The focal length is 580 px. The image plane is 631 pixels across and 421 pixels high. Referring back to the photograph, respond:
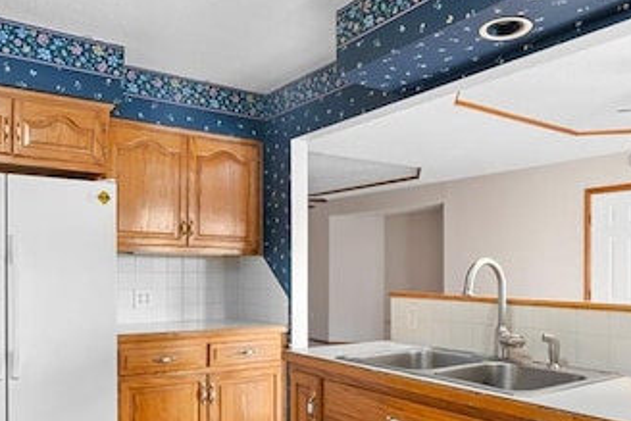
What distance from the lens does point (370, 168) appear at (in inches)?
205

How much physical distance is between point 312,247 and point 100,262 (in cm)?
525

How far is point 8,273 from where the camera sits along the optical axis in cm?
249

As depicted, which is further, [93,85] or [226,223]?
[226,223]

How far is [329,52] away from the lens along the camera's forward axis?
129 inches

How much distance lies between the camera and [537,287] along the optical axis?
16.9ft

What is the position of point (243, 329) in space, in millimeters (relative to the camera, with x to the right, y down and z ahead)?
(-436, 720, 3424)

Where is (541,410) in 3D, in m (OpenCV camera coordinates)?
(0.57, 0.51, 1.45)

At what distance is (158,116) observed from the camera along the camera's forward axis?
11.7 feet

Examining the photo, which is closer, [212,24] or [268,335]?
[212,24]

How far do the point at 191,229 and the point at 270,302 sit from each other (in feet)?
2.28

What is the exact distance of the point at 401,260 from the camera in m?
7.29

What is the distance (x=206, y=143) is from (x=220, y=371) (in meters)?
1.41

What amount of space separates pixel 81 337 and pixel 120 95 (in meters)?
1.31

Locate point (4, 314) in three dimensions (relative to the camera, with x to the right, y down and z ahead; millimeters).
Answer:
(-1357, 456, 2470)

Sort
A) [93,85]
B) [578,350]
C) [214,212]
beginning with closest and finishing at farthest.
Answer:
1. [578,350]
2. [93,85]
3. [214,212]

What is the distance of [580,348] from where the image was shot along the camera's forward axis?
6.61 ft

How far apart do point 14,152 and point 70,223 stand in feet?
1.50

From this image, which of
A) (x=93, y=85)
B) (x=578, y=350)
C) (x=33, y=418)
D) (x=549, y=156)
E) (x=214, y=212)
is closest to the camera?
(x=578, y=350)

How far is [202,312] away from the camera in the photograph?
400cm

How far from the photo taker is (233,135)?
3851 mm

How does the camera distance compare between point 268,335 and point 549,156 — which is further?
point 549,156

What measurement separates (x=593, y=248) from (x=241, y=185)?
300 centimetres
